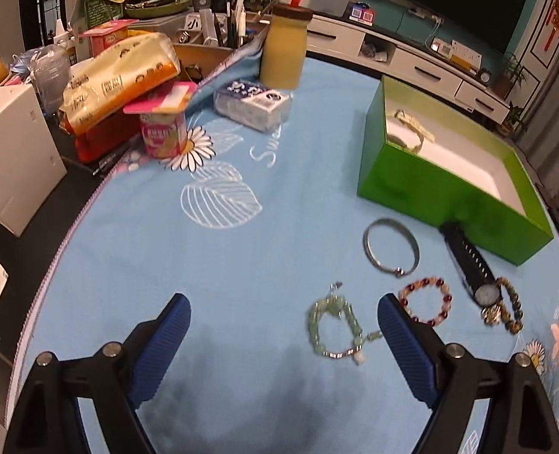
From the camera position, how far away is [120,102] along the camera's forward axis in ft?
0.642

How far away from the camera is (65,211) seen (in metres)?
0.201

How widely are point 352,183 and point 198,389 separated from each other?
0.246 metres

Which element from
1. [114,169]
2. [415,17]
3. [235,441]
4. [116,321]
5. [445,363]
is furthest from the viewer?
[415,17]

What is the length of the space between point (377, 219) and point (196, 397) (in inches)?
8.62

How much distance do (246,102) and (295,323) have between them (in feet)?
0.810

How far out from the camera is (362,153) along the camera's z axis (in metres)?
0.313

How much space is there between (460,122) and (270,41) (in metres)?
0.327

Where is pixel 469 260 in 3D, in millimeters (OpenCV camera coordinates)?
(198, 35, 223)

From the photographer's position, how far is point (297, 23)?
0.986 feet

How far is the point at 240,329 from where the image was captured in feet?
0.578

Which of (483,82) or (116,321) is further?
(483,82)

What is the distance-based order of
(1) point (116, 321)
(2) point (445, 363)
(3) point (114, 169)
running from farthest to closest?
(3) point (114, 169), (1) point (116, 321), (2) point (445, 363)

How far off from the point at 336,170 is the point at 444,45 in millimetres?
2182

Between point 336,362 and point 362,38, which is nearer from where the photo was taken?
point 336,362

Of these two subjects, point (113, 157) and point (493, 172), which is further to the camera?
point (493, 172)

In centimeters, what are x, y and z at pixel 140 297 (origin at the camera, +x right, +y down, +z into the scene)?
(-10.4, 5.3, 17.4)

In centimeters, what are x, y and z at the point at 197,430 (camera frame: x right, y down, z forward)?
(-5.4, 13.3, 12.8)

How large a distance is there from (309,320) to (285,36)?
0.374 meters

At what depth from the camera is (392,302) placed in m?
0.099

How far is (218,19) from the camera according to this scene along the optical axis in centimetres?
32.7

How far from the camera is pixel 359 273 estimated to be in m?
0.218

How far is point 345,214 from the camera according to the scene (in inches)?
9.96
